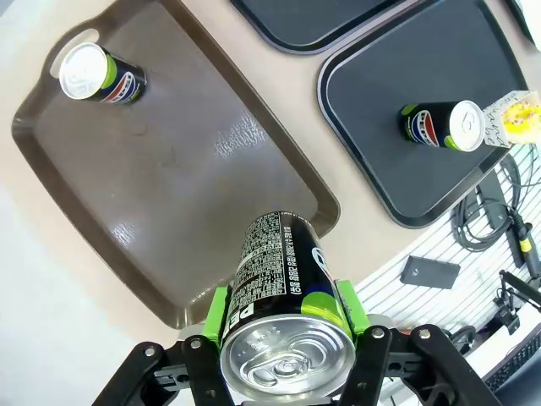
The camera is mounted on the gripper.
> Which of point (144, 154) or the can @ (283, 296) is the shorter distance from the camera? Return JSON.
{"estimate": "can @ (283, 296)"}
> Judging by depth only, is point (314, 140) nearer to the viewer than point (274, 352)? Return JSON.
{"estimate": false}
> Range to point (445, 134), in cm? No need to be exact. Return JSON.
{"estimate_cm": 27}
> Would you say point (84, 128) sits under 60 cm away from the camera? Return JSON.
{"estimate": true}
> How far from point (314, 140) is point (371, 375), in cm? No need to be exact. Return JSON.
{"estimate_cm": 32}
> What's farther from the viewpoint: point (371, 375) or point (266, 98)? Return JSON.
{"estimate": "point (266, 98)"}
